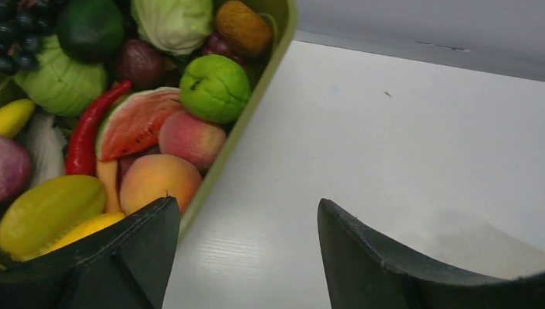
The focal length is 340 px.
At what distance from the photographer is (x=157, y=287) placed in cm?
11.8

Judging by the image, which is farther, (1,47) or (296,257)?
(296,257)

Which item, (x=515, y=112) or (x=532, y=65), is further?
(x=532, y=65)

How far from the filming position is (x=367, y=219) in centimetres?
45.2

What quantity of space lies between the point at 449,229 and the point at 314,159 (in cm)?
21.1

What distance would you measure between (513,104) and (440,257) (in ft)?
0.984

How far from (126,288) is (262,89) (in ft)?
0.744

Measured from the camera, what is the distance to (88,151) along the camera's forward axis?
0.346m

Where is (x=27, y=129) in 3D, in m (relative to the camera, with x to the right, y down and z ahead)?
(-0.274, -0.028, 0.363)

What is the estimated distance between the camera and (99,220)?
0.285 m

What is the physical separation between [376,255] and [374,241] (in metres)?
0.013

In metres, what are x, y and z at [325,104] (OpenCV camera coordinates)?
(0.077, -0.073, 0.501)

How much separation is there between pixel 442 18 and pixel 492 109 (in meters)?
0.168

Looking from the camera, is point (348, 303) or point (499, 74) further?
point (499, 74)

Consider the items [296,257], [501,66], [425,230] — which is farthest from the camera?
[501,66]

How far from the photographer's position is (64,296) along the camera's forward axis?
0.203 feet

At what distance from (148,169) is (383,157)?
0.333m

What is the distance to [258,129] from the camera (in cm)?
46.6

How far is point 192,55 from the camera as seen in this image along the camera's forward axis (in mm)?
402

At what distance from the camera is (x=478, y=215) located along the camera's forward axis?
0.486 meters

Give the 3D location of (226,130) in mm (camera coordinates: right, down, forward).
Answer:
(-49, -26, 357)

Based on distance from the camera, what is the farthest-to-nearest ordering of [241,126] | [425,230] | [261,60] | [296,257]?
[425,230] → [296,257] → [261,60] → [241,126]

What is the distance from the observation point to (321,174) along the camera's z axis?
462 mm
